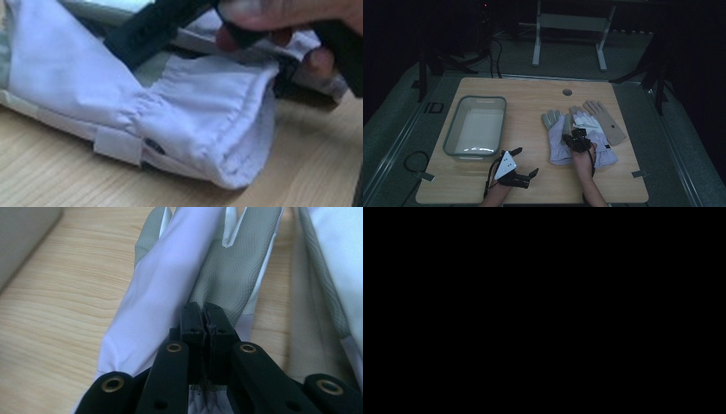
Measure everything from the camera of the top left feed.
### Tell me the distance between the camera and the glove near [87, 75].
The camera is 0.221 meters from the glove near [87, 75].

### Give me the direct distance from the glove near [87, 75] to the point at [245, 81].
Approximately 0.083 meters.

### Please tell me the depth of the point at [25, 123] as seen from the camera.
The depth is 0.243 meters.

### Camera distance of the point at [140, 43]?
Around 0.238 meters.

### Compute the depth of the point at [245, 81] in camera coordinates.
The point at [245, 81] sits about 0.223 meters away.

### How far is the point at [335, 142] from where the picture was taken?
I'd estimate 0.266 meters.

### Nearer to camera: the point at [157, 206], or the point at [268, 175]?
I'd say the point at [157, 206].

